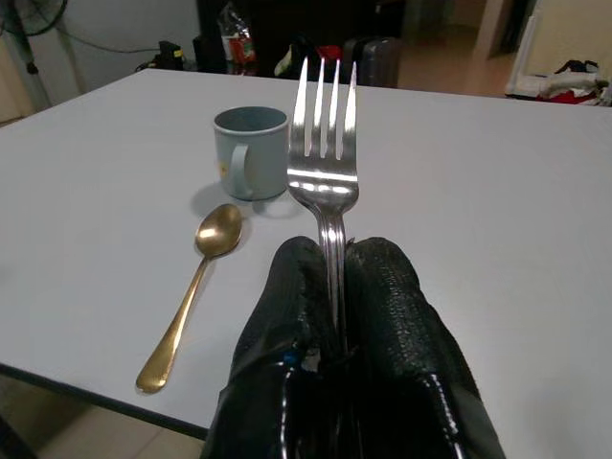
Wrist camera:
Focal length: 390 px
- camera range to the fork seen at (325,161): 0.127 m
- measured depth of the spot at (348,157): 0.128 m
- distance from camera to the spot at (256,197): 0.403 m
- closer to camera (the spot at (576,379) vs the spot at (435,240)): the spot at (576,379)
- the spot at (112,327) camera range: 0.275 m
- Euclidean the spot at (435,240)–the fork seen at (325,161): 0.255 m
